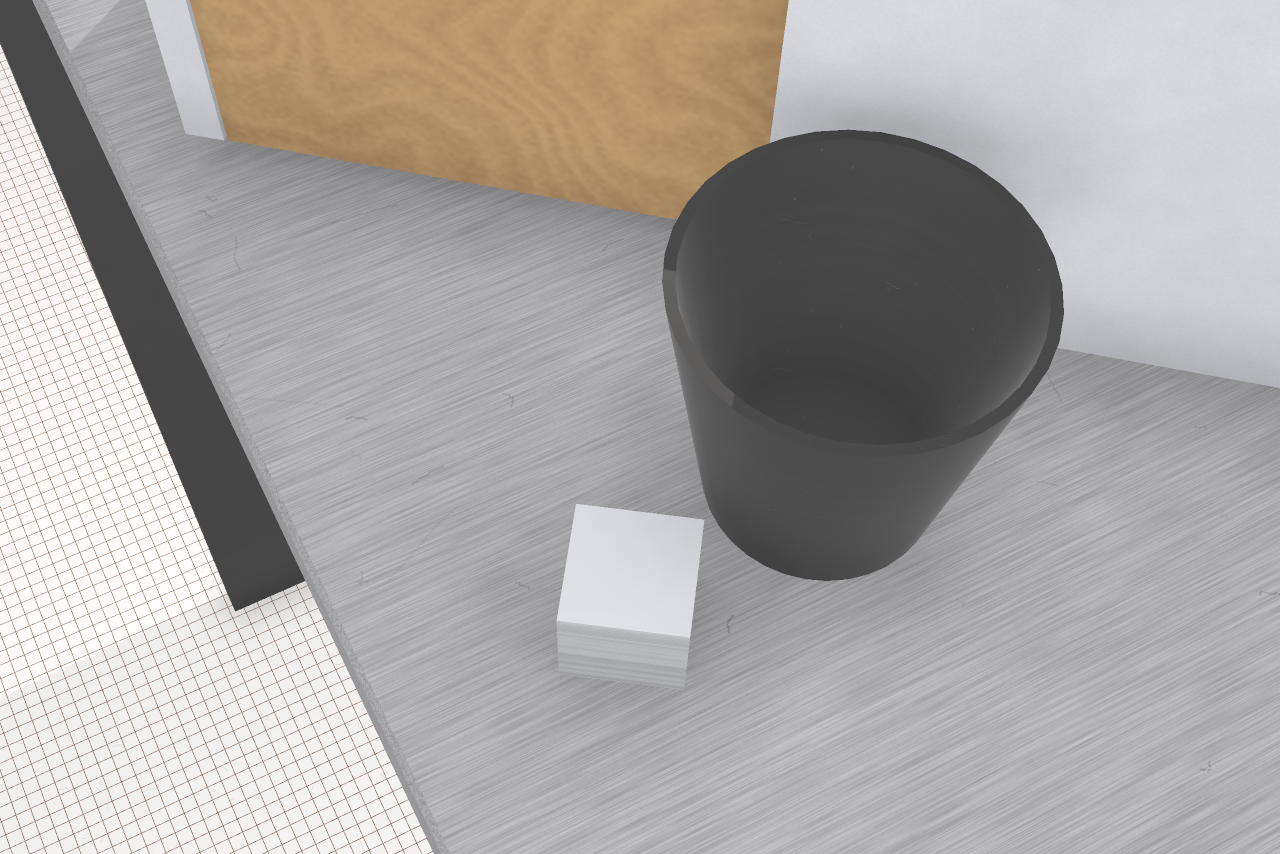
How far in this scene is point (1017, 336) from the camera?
411 mm

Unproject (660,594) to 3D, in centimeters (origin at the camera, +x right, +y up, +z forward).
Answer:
(0.5, -4.0, 41.4)

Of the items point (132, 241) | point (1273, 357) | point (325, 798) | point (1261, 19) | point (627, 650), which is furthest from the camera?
point (325, 798)

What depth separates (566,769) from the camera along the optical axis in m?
0.424

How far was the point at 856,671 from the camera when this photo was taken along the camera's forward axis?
43.9 cm

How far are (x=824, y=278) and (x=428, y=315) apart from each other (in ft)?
0.382

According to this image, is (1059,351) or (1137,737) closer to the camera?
(1137,737)

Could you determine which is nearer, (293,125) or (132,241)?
(293,125)

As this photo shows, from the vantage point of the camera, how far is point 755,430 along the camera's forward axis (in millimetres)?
377

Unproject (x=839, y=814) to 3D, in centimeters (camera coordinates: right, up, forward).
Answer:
(4.8, -9.4, 42.0)

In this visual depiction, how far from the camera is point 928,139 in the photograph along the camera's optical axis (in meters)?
0.431

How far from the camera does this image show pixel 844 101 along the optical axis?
426 millimetres

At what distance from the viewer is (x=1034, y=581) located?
0.454 metres

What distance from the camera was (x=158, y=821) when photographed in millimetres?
1375

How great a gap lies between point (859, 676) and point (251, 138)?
238 millimetres

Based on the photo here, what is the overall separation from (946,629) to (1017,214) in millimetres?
110

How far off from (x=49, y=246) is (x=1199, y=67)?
1.455 m

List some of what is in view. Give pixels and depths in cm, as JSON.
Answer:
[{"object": "block", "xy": [628, 596], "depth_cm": 41.3}]
